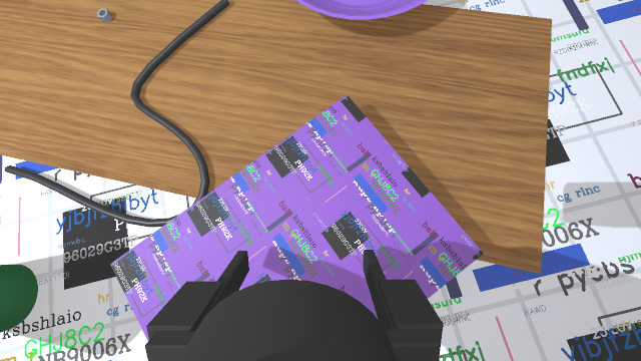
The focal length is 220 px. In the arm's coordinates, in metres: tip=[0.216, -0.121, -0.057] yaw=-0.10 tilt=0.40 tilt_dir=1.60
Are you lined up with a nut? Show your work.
Nut: at (104, 15)
Going straight down, the gripper lands at: (307, 256)
Offset right in the image ≈ -0.193 m
Offset up in the image ≈ 0.214 m
Image right, in the arm's axes = (cos(yaw), sin(yaw)) = (cos(-0.10), sin(-0.10)) = (0.995, -0.100)
Image up, in the arm's axes = (-sin(yaw), cos(yaw)) = (0.100, 0.995)
Move = offset right × image right + offset up × image up = -0.193 × (0.995, -0.100) + 0.214 × (0.100, 0.995) = (-0.171, 0.232) m
Target = tip + move = (0.216, -0.121) + (-0.171, 0.232) = (0.045, 0.111) m
Distance to move = √((-0.171)² + 0.232²) = 0.288 m
Lined up (within 0.02 m)? 0.288 ≥ 0.02, so no
